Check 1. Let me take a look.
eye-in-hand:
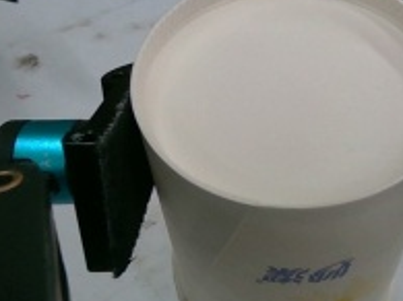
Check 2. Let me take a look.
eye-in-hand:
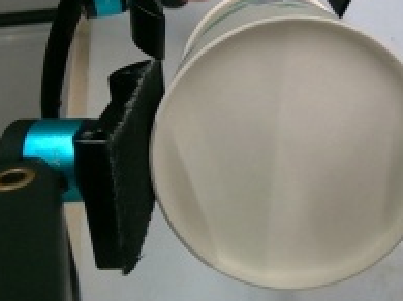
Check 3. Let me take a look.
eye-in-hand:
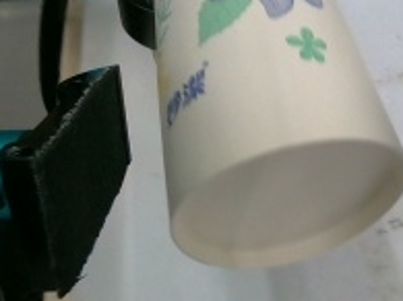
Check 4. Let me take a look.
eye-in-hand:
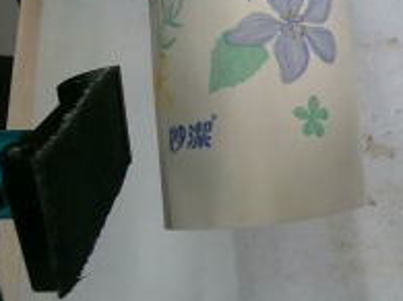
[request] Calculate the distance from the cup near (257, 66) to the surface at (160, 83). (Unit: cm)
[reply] That's roughly 2.5 cm.
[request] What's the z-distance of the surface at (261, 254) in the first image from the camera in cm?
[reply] 8.0 cm from the camera.
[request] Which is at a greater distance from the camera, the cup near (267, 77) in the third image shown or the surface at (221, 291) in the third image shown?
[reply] The surface at (221, 291) in the third image shown is deeper.
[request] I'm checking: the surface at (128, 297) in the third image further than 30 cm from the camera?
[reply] no
